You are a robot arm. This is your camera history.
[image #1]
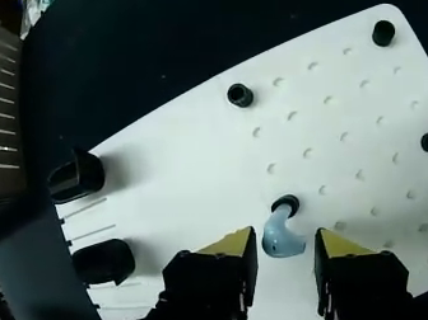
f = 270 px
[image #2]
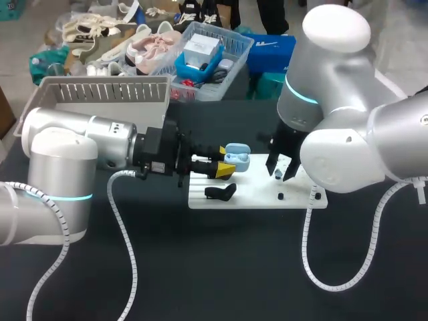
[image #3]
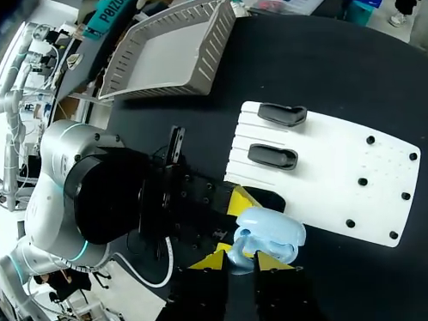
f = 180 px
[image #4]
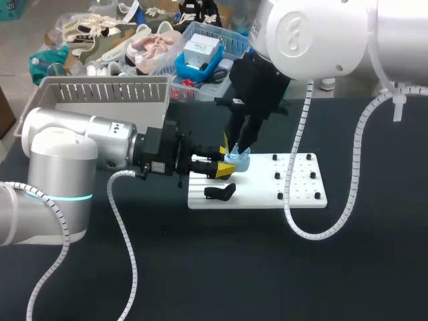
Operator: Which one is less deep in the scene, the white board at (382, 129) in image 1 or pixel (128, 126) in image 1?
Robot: white board at (382, 129) in image 1
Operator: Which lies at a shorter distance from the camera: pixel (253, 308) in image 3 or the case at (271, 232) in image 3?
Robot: case at (271, 232) in image 3
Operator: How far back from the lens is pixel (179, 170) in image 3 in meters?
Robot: 0.149
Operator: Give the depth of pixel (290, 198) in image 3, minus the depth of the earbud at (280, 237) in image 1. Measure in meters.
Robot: 0.131
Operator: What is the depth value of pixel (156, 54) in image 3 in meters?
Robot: 0.426
